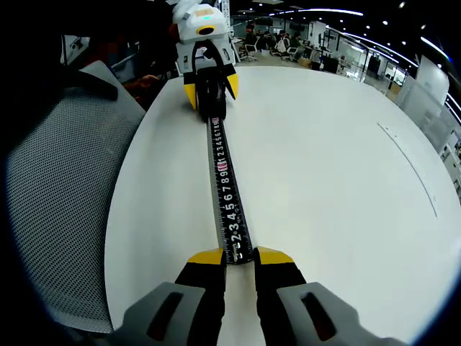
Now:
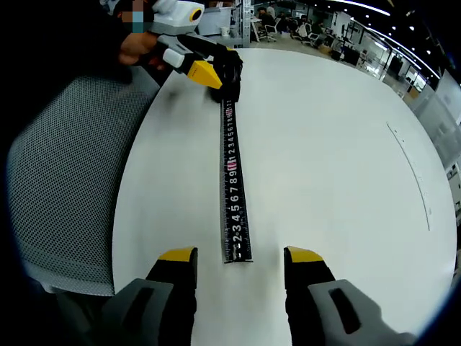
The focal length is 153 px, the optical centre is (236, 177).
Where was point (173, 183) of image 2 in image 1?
[164, 210]
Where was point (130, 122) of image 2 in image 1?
[118, 148]
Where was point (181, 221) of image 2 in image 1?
[175, 251]
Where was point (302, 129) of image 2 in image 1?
[295, 139]
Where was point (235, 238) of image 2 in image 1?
moved
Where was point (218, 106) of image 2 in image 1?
[204, 125]
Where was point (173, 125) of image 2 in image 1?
[160, 149]
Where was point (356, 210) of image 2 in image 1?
[364, 212]
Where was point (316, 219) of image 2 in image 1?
[325, 230]
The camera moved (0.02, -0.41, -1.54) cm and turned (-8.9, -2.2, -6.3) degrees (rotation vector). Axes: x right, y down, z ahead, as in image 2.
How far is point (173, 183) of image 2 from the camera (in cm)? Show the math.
Match in image 1: (164, 210)
Lens distortion: too large to triangulate
Estimated depth ≈ 17.3 cm
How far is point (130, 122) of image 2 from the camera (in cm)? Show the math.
Match in image 1: (118, 148)
Lens distortion: too large to triangulate
Estimated depth ≈ 23.7 cm
